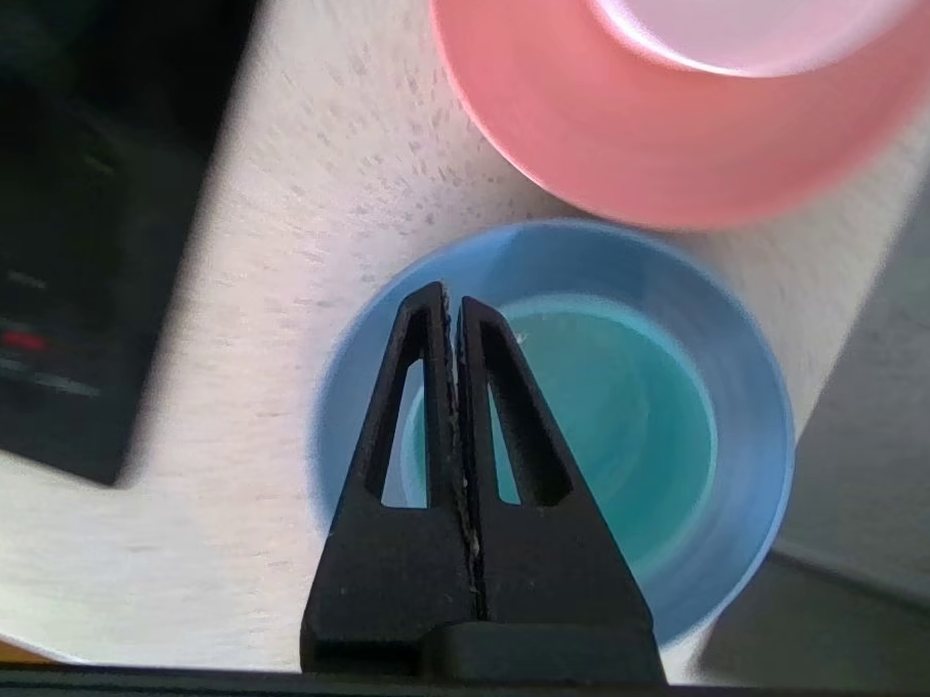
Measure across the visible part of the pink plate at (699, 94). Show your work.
Actual size ≈ 15.8 cm
Edges: (458, 94), (927, 94)
Size in pixels = 927 − 458 = 469 px
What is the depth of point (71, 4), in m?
0.29
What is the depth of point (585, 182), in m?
0.25
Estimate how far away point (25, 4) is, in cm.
28.7
